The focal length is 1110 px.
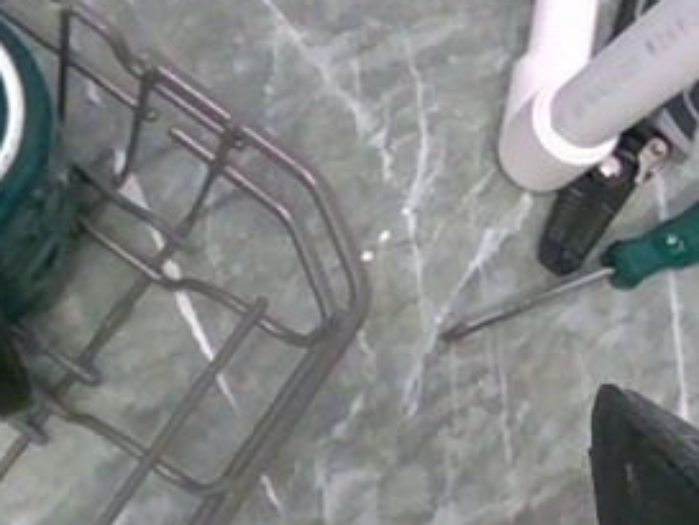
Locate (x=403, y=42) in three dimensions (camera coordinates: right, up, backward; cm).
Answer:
(2.1, 8.7, -44.0)

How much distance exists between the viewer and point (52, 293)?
376 mm

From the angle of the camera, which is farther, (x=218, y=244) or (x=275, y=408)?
(x=218, y=244)

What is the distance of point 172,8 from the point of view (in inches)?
16.54

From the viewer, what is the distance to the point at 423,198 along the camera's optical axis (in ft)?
1.398

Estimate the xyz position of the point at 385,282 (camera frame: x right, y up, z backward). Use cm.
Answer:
(1.3, -0.8, -41.4)

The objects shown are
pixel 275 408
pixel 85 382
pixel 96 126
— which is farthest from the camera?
pixel 96 126

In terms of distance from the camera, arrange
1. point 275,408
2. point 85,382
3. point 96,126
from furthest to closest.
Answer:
point 96,126
point 85,382
point 275,408

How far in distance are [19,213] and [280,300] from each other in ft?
0.407

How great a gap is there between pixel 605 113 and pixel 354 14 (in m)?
0.121

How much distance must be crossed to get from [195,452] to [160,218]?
0.278 ft

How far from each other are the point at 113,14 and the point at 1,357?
0.159m

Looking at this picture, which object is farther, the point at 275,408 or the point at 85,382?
the point at 85,382

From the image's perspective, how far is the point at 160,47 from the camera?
415mm

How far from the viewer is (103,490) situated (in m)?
0.372

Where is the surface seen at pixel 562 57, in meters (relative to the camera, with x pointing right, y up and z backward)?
(0.080, 0.078, -0.422)

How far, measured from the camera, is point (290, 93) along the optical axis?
1.389ft

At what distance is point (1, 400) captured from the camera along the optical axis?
0.320 metres

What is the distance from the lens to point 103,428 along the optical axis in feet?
1.139

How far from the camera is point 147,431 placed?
1.249ft

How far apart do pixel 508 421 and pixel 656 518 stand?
0.971 feet
